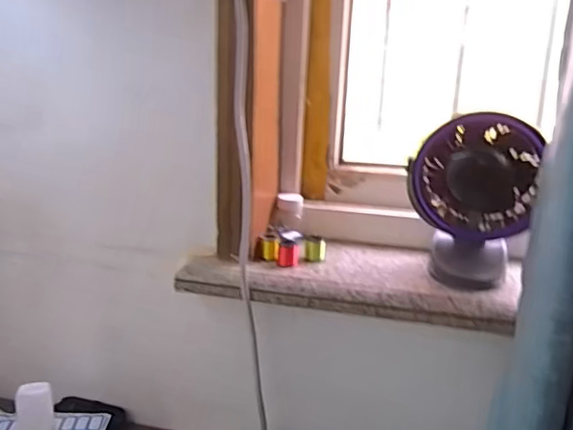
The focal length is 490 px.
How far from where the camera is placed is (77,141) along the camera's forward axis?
0.790 metres

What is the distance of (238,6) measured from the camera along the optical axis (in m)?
0.542

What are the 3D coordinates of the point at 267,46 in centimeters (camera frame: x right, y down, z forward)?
(-2.4, -20.8, 59.6)

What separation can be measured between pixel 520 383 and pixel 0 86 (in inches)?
30.22

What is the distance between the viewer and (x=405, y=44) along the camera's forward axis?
0.803 meters

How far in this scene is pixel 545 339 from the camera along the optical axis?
0.463 metres

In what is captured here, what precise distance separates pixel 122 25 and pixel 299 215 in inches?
15.90

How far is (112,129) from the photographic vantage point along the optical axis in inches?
31.48

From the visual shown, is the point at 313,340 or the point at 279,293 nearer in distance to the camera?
the point at 279,293

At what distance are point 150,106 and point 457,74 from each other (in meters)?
0.510

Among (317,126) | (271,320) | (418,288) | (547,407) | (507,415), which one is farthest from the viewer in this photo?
(317,126)

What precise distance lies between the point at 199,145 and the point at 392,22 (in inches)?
14.95

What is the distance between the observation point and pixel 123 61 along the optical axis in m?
0.781

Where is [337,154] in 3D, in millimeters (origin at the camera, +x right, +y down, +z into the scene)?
(80, -96, 774)

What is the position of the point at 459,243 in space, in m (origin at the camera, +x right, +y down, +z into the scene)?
(0.222, 0.036, 0.644)

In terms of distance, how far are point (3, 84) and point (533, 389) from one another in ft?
2.512

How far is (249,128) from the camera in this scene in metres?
0.576

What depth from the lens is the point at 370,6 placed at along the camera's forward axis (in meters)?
0.784

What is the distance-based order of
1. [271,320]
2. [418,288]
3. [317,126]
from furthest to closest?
[317,126] → [271,320] → [418,288]

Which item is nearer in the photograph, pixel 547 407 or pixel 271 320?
pixel 547 407

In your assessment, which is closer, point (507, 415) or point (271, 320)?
point (507, 415)

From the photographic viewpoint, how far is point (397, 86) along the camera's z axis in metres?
0.824

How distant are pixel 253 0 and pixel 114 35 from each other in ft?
1.028
